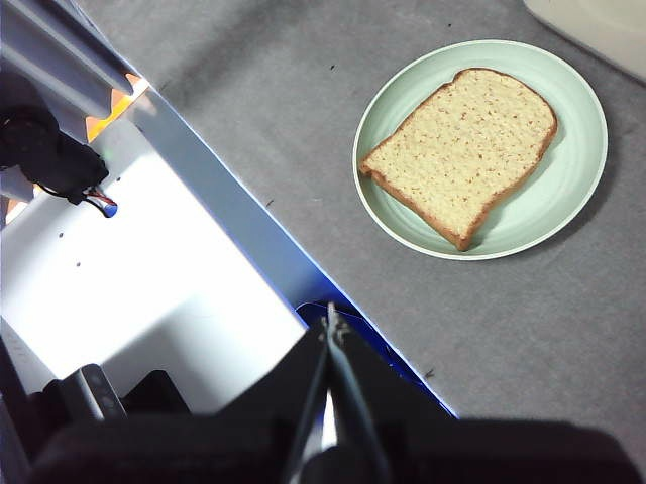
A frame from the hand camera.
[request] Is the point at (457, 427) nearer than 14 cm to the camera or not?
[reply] Yes.
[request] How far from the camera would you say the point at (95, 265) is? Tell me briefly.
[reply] It's roughly 48.0 cm from the lens.
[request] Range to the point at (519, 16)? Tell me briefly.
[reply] 42.2 cm, roughly.
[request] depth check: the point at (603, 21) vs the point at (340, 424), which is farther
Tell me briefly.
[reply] The point at (603, 21) is further.
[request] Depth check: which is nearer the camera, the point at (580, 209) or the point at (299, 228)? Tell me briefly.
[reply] Should be the point at (580, 209).
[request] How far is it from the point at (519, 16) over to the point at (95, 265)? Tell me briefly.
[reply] roughly 48.5 cm
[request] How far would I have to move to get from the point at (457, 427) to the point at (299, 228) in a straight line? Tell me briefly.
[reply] About 37.8 cm.
